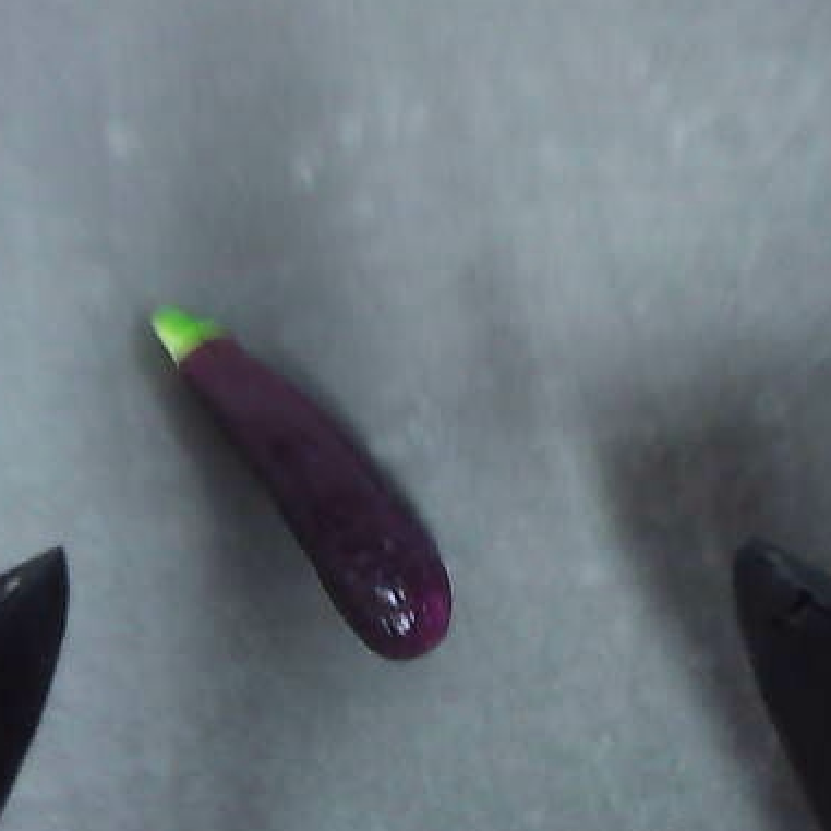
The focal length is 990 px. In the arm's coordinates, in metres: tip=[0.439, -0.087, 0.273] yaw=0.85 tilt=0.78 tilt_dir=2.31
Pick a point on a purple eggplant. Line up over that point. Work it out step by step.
Purple eggplant: pixel (371, 550)
Spot straight below the gripper: (333, 727)
Gap right in the picture ~ 0.011 m
Gap up in the picture ~ 0.057 m
Picture right, in the arm's axes = (cos(yaw), sin(yaw)) = (cos(0.85), sin(0.85)) = (0.660, 0.751)
Picture up, in the arm's axes = (-sin(yaw), cos(yaw)) = (-0.751, 0.660)
Move = gap right * picture right + gap up * picture up = 0.011 * (0.660, 0.751) + 0.057 * (-0.751, 0.660) = (-0.036, 0.046) m
Target = tip + move = (0.439, -0.087) + (-0.036, 0.046) = (0.403, -0.041) m
Distance to move = sqrt((-0.036)**2 + 0.046**2) = 0.058 m
Already lined up (within 0.02 m)? 0.058 >= 0.02, so no
